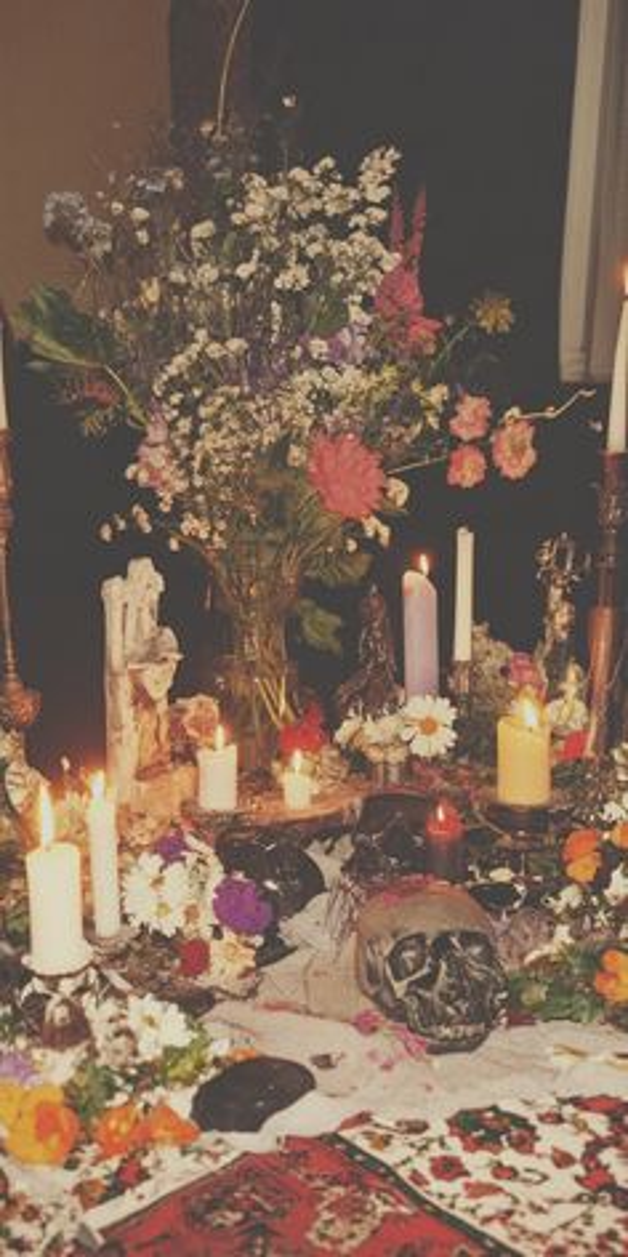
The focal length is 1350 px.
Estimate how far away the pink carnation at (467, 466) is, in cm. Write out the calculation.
Edge pixels: (467, 444), (467, 489)
Real span ≈ 6.7 cm
Span in the image = 489 − 444 = 45 px
Distance from the camera = focal length × real span / span in the image = 1350 × 6.7 / 45 = 201.0 cm
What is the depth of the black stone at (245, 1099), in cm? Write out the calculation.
Edge pixels: (201, 1130), (293, 1061)
Real span ≈ 11.3 cm
Span in the image = √((293 − 201)² + (1130 − 1061)²) = 115 px
Distance from the camera = focal length × real span / span in the image = 1350 × 11.3 / 115 = 132.7 cm
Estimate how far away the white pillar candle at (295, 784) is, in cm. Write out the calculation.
Edge pixels: (295, 751), (298, 812)
Real span ≈ 8.7 cm
Span in the image = √((298 − 295)² + (812 − 751)²) = 61 px
Distance from the camera = focal length × real span / span in the image = 1350 × 8.7 / 61 = 192.5 cm
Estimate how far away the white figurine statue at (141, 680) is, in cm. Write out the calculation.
Edge pixels: (139, 557), (146, 773)
Real span ≈ 31.2 cm
Span in the image = √((146 − 139)² + (773 − 557)²) = 216 px
Distance from the camera = focal length × real span / span in the image = 1350 × 31.2 / 216 = 195.0 cm
